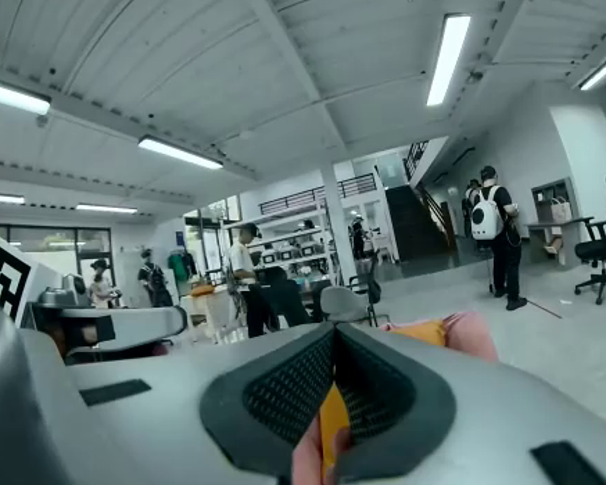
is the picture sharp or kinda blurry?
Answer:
a bit soft and blurry
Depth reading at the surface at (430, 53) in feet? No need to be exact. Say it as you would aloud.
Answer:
four feet
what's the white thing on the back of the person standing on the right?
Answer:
it's a white backpack.
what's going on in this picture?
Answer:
a gripper with dark textured fingers is in front of a big open indoor space where several people are standing around, with shelves, chairs and a staircase in the background.
